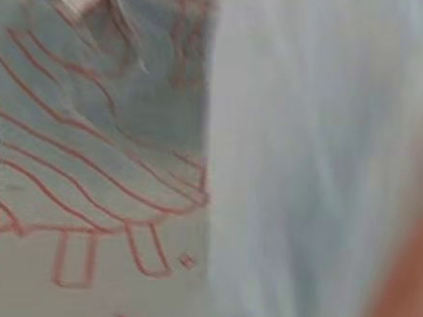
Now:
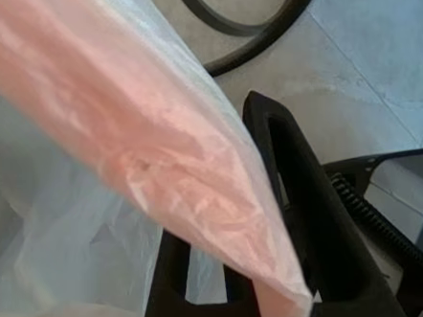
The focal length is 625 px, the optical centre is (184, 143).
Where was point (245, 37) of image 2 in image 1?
out of view
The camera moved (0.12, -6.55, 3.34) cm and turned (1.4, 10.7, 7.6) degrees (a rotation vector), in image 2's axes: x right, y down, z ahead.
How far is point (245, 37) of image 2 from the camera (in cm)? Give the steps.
Match in image 1: out of view, so can't triangulate
Depth by eye ≈ 83.9 cm
